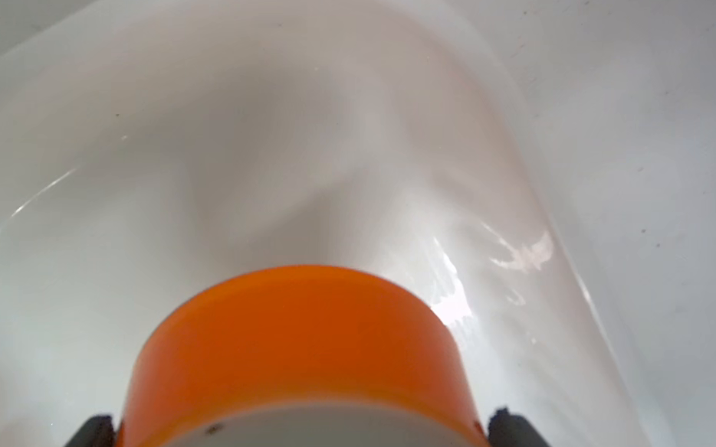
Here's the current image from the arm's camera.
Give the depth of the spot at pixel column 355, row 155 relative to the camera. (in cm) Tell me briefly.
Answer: Roughly 14.9 cm.
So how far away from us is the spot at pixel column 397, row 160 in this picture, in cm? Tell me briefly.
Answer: Estimated at 15.2 cm.
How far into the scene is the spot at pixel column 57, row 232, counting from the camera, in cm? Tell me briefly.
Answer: The camera is 14.2 cm from the spot at pixel column 57, row 232.
